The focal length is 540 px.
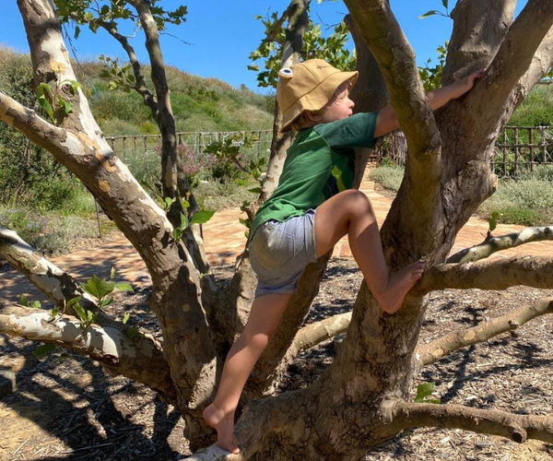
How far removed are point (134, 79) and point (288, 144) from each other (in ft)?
4.43

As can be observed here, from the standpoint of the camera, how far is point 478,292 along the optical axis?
14.5 ft

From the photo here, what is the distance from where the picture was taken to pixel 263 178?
2918 millimetres

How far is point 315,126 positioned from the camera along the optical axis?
194 centimetres

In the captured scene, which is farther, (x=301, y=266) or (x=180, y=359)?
(x=180, y=359)

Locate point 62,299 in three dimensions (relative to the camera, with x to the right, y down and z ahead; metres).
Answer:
(-0.87, 0.28, 2.19)

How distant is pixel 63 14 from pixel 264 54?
59.8 inches

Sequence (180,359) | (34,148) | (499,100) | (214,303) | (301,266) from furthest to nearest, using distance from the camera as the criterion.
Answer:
(34,148), (214,303), (180,359), (301,266), (499,100)

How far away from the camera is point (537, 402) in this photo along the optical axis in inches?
109

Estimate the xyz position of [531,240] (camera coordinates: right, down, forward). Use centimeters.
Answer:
(85, 3, 179)

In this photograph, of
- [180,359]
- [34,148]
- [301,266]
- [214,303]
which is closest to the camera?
[301,266]

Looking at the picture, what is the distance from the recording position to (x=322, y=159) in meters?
1.88

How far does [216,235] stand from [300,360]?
16.7 ft

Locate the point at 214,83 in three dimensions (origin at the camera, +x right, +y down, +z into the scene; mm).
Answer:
(-4379, -10348, 37938)

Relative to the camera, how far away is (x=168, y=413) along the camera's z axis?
9.87 feet

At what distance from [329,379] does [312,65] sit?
3.96 feet

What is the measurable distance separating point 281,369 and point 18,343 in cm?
255

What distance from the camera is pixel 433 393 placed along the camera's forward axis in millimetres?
2990

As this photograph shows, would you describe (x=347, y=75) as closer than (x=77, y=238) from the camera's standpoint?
Yes

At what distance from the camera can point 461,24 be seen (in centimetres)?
173

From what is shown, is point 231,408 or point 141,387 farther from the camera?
point 141,387

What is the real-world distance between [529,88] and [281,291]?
41.2 inches

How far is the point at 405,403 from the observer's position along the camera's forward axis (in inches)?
75.6
